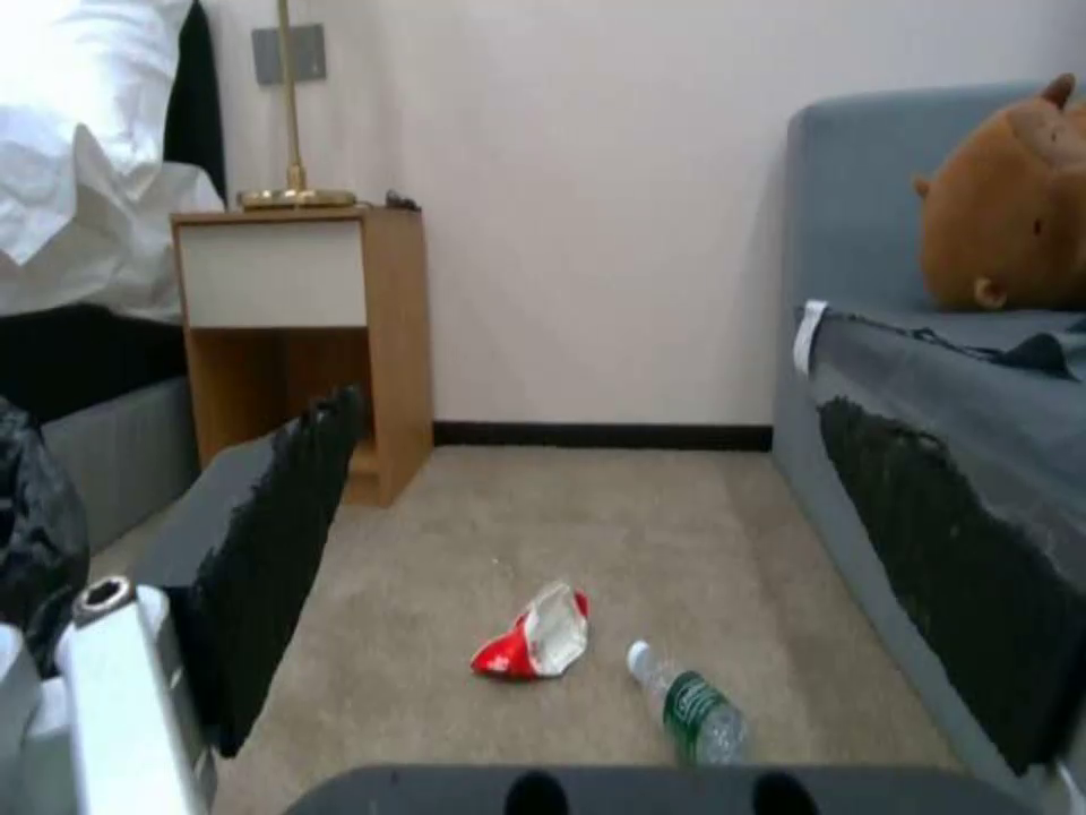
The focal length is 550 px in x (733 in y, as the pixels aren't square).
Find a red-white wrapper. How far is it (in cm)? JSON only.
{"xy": [531, 646], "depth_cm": 69.4}
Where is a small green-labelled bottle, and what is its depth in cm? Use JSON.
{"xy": [692, 708], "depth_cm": 56.4}
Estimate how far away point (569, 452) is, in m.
1.361
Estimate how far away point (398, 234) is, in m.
1.176
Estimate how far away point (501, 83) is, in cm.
126.9
